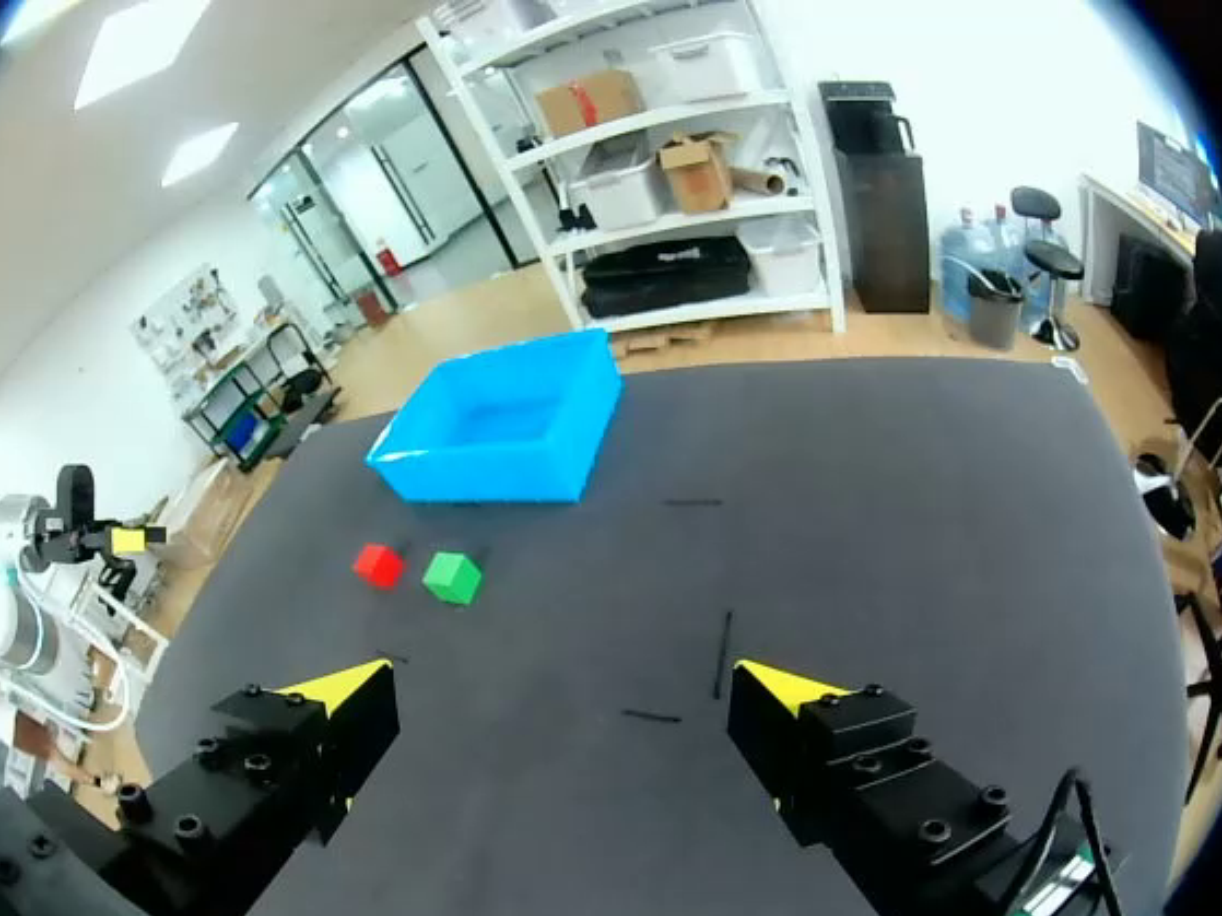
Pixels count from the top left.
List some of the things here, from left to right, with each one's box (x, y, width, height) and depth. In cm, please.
- red cube: [354, 544, 50, 44], 40.4 cm
- blue plastic bin: [365, 330, 256, 173], 50.3 cm
- green cube: [422, 553, 59, 53], 35.0 cm
- white metal shelf: [549, 190, 266, 68], 125.7 cm
- clear plastic storage box: [571, 131, 98, 99], 129.0 cm
- black bag: [581, 236, 169, 81], 174.9 cm
- white metal shelf: [584, 284, 249, 48], 158.6 cm
- cardboard box: [658, 133, 77, 81], 121.3 cm
- clear plastic storage box: [737, 216, 85, 79], 138.4 cm
- black cabinet: [837, 151, 94, 162], 109.9 cm

